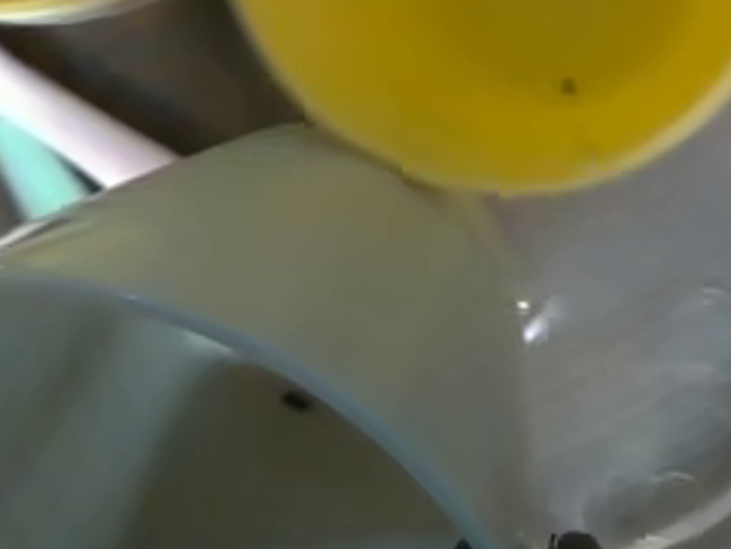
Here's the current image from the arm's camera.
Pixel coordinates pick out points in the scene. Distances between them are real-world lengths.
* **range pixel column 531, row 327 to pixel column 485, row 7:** 70 millimetres
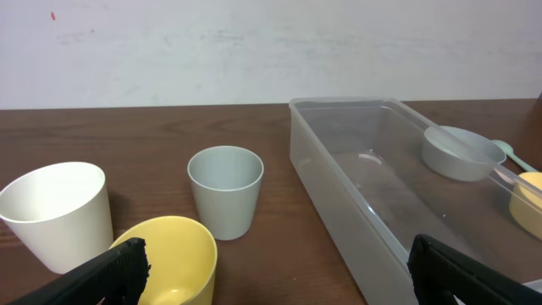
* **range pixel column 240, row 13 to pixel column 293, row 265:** 446 millimetres
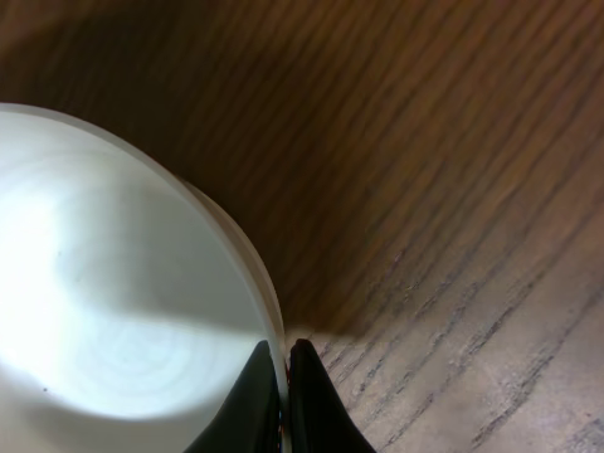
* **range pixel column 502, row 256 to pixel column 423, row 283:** 21 millimetres
